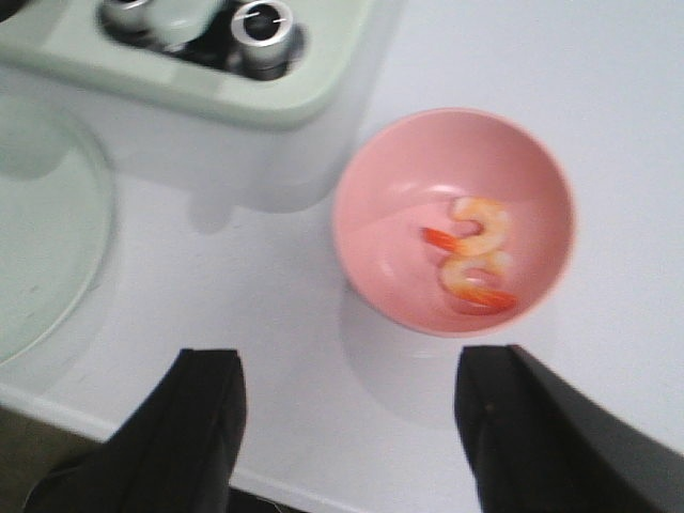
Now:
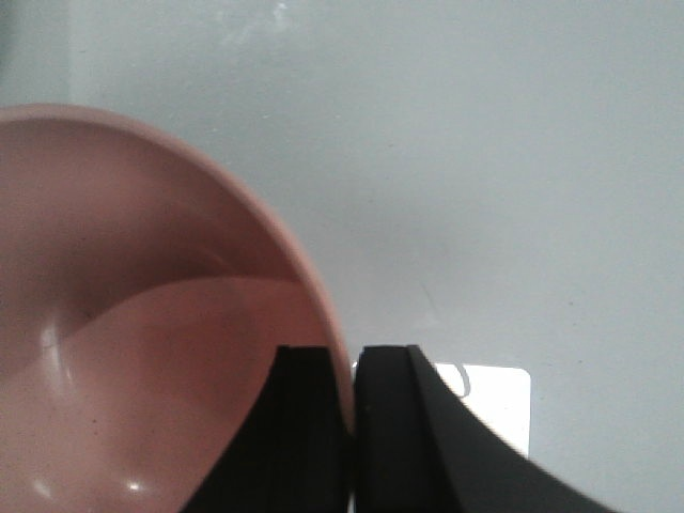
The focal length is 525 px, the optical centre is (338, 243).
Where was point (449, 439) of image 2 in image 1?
on the gripper
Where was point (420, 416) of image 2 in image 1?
on the gripper
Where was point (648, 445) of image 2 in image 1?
out of view
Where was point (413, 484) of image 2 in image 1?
on the gripper
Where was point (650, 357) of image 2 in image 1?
out of view
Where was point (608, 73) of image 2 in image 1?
out of view
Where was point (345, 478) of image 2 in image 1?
on the gripper
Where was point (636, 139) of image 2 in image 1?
out of view
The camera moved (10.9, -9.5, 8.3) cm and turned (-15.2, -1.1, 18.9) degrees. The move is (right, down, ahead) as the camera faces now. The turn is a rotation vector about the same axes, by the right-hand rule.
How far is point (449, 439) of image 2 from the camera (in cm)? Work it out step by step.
Same point in image 1: it moves with the camera, so can't triangulate
Depth ≈ 7.9 cm
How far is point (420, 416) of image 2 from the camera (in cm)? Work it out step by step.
Same point in image 1: it moves with the camera, so can't triangulate
Depth ≈ 8.9 cm
